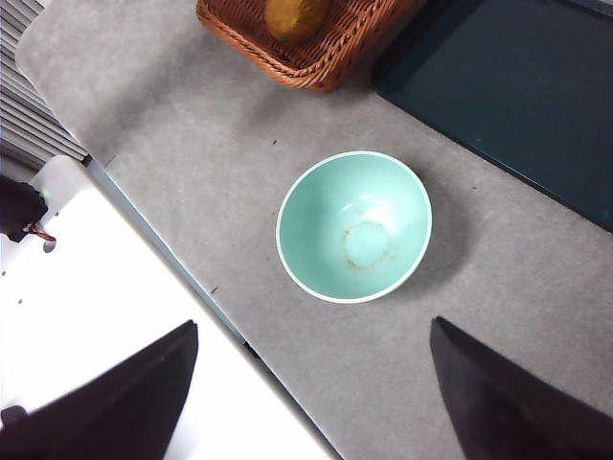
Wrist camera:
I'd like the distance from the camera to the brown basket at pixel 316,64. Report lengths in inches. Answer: 14.5
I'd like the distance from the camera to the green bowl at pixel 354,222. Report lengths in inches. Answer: 14.8
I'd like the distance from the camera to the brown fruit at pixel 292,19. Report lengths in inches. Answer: 17.3
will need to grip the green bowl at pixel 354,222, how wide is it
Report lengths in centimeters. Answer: 11.5
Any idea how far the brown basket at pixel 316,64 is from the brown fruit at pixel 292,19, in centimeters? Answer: 10.5
